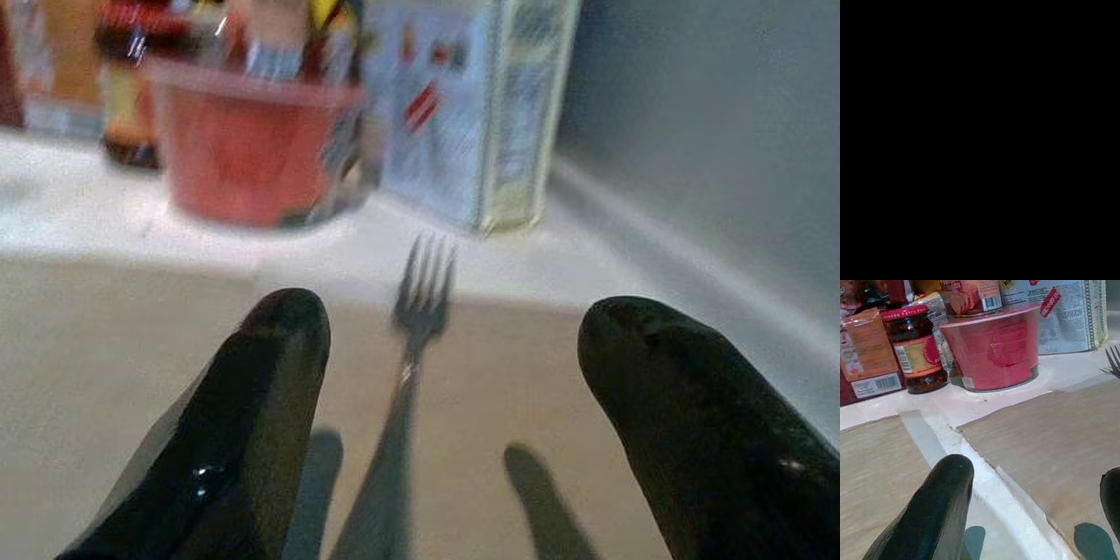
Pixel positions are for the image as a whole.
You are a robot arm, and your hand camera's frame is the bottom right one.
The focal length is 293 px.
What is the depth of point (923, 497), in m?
0.076
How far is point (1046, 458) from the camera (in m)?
0.207
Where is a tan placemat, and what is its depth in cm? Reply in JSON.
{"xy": [1103, 432], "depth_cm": 22.5}
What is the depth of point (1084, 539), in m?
0.141
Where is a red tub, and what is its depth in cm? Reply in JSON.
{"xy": [991, 346], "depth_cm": 33.3}
